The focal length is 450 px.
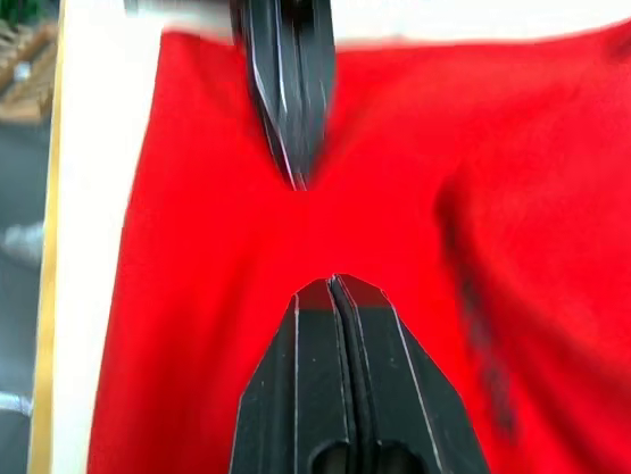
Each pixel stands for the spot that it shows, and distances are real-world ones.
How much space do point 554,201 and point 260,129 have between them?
10.1cm

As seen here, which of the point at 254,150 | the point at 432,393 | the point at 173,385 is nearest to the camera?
the point at 432,393

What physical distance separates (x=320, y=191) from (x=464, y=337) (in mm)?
64

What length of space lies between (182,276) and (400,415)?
0.090 metres

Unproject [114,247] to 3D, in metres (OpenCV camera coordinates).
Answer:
(-0.071, 0.003, 0.155)

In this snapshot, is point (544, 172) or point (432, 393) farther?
point (544, 172)

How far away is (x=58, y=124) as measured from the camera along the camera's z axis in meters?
0.191

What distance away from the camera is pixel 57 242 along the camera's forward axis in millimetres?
157

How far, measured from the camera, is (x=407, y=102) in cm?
17.2

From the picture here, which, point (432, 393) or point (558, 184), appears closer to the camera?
point (432, 393)

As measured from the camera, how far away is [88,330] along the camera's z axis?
13.9 cm

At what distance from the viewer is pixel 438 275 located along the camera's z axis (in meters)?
0.134

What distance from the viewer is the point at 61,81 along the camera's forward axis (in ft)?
0.680

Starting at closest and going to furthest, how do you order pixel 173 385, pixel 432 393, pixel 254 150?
pixel 432 393
pixel 173 385
pixel 254 150

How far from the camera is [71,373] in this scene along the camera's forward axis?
0.131 m

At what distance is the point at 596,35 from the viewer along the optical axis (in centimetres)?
20.4

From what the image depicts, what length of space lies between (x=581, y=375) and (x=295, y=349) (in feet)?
0.289

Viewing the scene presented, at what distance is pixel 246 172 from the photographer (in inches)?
6.02

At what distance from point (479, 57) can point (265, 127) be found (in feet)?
0.351

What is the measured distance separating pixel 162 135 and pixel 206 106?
0.020 m

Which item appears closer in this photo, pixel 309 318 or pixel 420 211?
pixel 309 318

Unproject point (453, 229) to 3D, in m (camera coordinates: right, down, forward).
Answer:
(0.044, -0.003, 0.143)

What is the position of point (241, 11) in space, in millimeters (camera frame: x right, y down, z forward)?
(-27, -83, 163)
